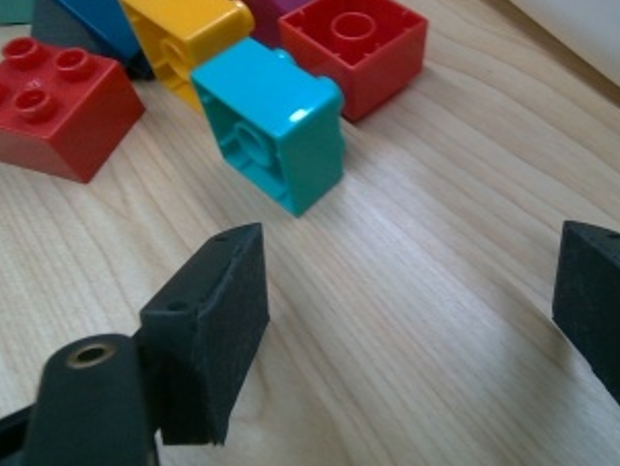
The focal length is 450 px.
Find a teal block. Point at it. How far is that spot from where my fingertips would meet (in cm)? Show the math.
Where the fingertips would meet: pixel (407, 253), depth ≈ 11.2 cm
Teal block: pixel (270, 106), depth ≈ 9.9 cm
Forward = object depth - fingertip depth = 9.9 - 11.2 = -1.3 cm
Right of the fingertips ≈ -3.1 cm
Down from the fingertips ≈ -3.3 cm
Straight-line distance = sqrt(forward^2 + right^2 + down^2) = sqrt((-1.3)^2 + (-3.1)^2 + (-3.3)^2) = 4.7 cm
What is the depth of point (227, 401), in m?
0.070
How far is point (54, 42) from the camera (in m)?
0.142
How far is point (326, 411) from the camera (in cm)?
9.6
